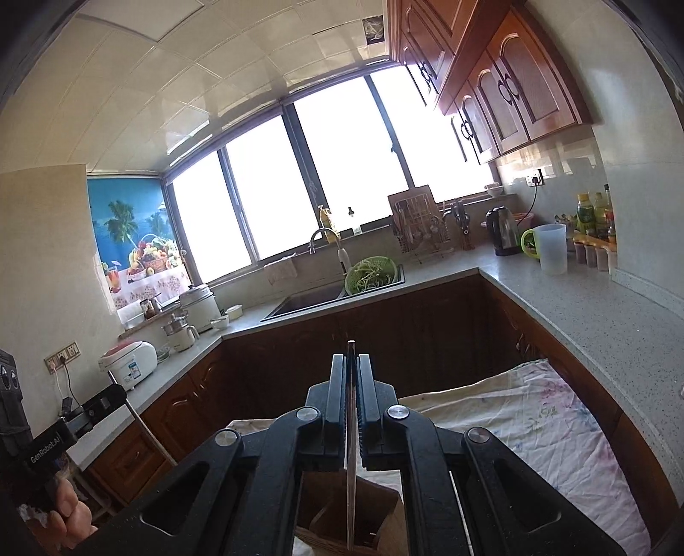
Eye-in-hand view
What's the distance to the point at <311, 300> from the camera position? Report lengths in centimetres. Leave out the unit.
161.9
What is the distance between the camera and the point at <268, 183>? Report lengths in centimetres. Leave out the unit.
187.1
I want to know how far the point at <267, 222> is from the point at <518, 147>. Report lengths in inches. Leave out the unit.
70.0
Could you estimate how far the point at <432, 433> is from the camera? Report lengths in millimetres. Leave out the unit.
70
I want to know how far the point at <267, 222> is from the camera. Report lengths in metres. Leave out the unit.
1.960
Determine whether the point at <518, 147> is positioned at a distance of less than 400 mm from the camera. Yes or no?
no
